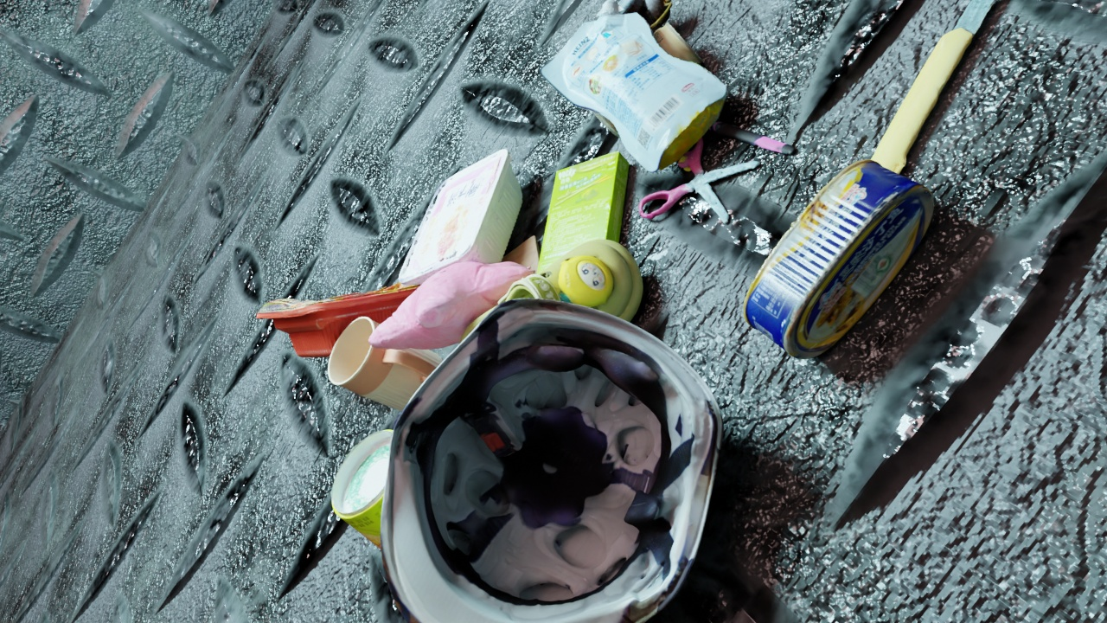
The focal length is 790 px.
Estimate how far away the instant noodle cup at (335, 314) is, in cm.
99.6
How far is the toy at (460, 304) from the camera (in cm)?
82.5
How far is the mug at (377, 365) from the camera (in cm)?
89.7
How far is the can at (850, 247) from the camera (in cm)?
56.8
